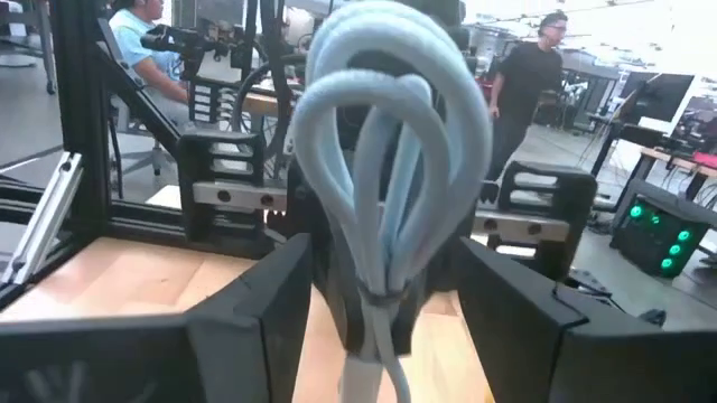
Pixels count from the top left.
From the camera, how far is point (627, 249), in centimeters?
~303.7 cm.

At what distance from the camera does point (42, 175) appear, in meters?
~2.206 m.

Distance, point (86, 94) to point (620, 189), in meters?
~4.607 m.

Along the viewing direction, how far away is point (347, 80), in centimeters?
~7.3 cm.

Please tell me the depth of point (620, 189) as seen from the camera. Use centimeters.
~382.4 cm.

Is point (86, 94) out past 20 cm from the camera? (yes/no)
Yes.

